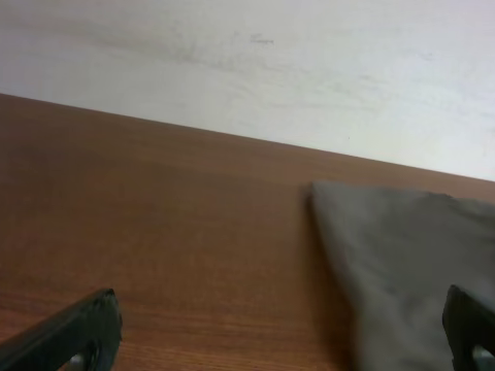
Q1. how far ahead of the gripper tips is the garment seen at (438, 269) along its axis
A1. Estimated 0.232 meters.

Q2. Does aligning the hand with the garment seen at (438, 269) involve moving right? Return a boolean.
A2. True

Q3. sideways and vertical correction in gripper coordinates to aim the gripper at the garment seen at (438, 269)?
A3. It's 0.178 meters right and 0.183 meters down in the gripper's frame.

